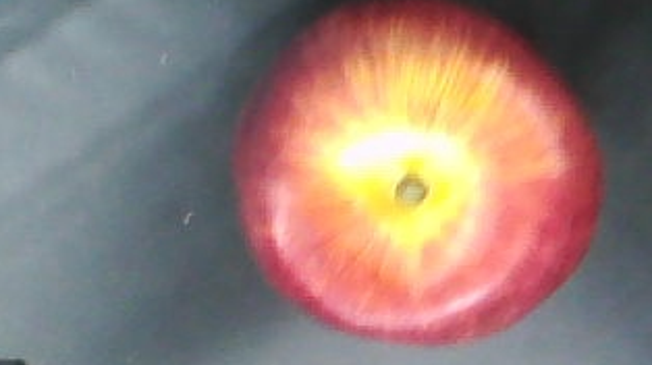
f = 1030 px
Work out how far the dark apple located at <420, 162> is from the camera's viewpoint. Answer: 8.1in
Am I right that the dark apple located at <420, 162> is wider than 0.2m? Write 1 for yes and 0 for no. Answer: 0
